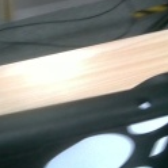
What depth does the camera see pixel (57, 31) at? No need to be exact. Tell me briefly. -> 5 ft or so.
Range to pixel (3, 27)? No need to be exact. Answer in a sentence. -> I'd say 5 ft.
What's nearer the camera in this picture, pixel (33, 164) or pixel (59, 14)? Answer in a sentence. -> Pixel (33, 164) is closer to the camera.
Depth reading at pixel (104, 75)? No need to be exact. Tell me briefly. -> 1 ft from the camera.
For the log: distance between pixel (33, 164) and pixel (3, 27)? No need to be exact. Tell me briefly. -> Around 5 ft.
Can you tell how far pixel (100, 19) is from the camera? No need to be exact. Tell me briefly. -> Close to 5 ft.
does pixel (3, 159) sit further than 0.47 ft away from the lens -> nope
